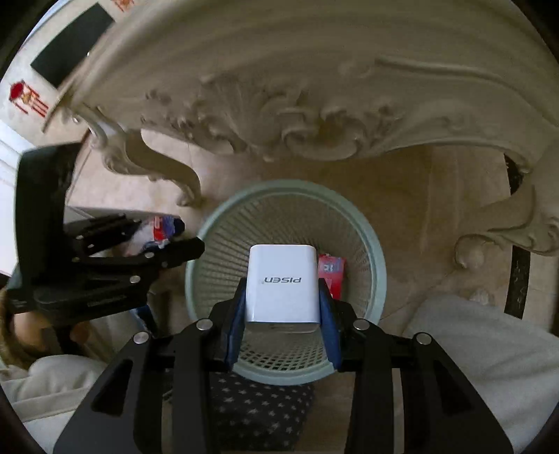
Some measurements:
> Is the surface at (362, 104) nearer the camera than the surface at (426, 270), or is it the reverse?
surface at (362, 104)
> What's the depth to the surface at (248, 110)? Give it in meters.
0.159
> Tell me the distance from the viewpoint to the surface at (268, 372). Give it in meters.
0.211
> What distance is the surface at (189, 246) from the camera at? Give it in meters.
0.148
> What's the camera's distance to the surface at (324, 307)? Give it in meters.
0.093
